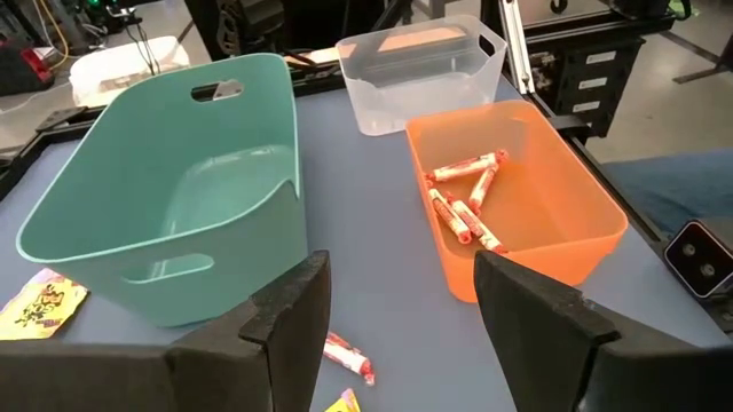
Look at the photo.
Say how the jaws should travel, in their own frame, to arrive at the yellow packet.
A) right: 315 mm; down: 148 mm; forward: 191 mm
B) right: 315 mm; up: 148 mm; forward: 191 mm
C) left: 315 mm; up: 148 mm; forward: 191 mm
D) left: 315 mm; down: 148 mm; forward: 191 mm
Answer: D
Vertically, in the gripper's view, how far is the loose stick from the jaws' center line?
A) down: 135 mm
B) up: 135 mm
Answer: A
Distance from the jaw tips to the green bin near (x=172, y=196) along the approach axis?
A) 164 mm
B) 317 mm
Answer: B
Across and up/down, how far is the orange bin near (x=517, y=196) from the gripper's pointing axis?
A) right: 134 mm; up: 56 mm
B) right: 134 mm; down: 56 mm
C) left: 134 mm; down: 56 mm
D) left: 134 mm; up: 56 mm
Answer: B
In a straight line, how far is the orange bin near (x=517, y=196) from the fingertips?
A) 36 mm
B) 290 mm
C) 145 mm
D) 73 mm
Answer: B
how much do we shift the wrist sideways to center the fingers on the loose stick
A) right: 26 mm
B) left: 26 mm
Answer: B
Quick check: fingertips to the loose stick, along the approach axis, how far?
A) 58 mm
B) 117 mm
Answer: B
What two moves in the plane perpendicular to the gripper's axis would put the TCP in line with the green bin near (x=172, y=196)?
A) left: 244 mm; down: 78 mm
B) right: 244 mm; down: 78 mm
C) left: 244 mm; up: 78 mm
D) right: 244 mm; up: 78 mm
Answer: A
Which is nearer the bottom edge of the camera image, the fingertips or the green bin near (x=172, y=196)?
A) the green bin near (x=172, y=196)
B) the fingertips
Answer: B
